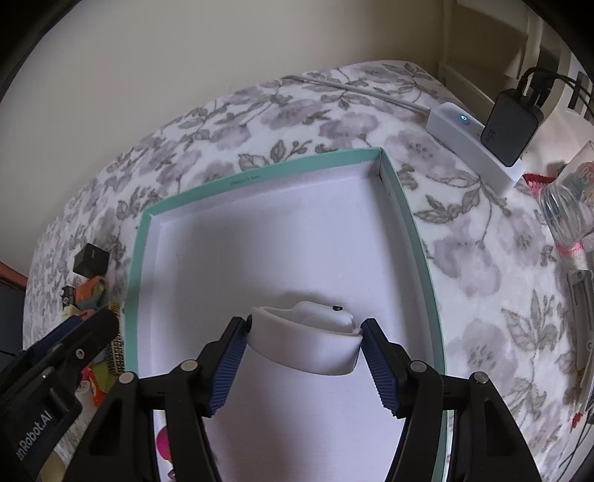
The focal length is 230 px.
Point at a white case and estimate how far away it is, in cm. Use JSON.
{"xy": [308, 345], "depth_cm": 9.3}
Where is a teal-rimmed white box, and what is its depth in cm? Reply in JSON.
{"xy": [412, 222], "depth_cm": 13.2}
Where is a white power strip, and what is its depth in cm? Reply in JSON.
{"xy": [472, 144], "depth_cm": 15.1}
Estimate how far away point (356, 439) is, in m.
0.116
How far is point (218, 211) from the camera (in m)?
0.199
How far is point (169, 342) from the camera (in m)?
0.165
